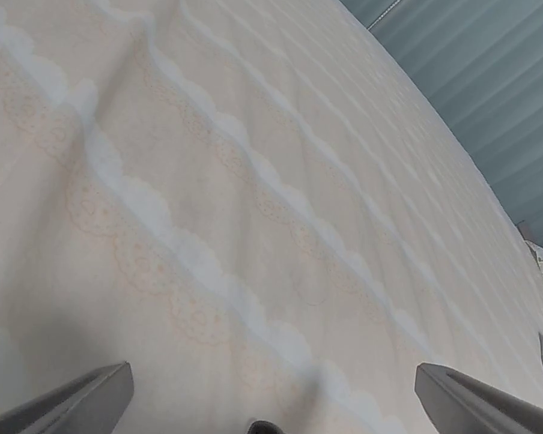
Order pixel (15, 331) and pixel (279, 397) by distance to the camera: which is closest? Pixel (15, 331).
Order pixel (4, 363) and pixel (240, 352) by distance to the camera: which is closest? Pixel (4, 363).
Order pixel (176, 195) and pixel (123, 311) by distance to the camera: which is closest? Pixel (123, 311).
